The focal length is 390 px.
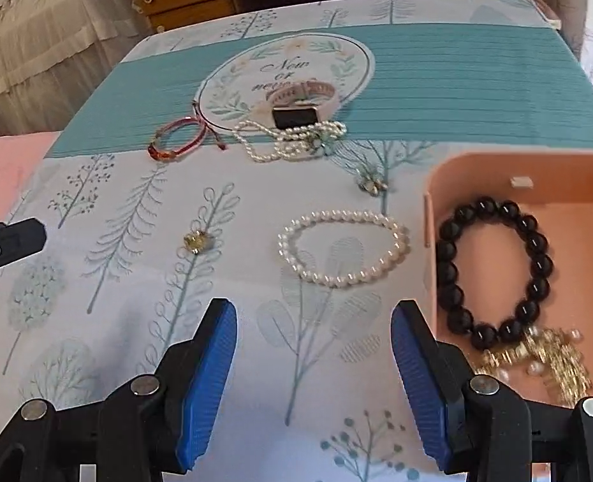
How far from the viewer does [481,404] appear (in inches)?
2.82

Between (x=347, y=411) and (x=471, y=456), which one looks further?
(x=347, y=411)

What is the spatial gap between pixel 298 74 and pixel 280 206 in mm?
189

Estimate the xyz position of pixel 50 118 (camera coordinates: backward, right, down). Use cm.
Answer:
(-143.3, -111.0, -52.6)

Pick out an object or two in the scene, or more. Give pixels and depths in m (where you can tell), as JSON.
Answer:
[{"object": "small flower brooch", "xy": [371, 180], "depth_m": 0.281}, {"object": "small gold pendant", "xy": [197, 243], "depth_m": 0.284}, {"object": "red cord bracelet", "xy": [176, 144]}, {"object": "pearl necklace", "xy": [290, 141]}, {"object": "gold hair comb", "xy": [545, 361], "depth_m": 0.170}, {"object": "black bead bracelet", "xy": [494, 271]}]

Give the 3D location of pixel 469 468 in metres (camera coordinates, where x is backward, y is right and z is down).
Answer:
(-0.065, 0.035, 0.048)

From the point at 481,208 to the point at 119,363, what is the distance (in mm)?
264

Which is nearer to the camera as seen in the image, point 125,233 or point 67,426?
point 67,426

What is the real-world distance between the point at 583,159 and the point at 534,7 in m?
0.375

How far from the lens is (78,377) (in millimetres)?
244

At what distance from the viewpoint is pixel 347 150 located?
30.8 cm

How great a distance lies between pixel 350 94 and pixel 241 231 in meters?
0.175

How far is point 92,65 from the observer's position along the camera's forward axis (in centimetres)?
117.9

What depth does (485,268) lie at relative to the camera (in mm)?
215

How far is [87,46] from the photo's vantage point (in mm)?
1101

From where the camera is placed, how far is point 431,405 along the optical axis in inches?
3.10

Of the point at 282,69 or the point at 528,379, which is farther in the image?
the point at 282,69

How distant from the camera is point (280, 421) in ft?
0.654
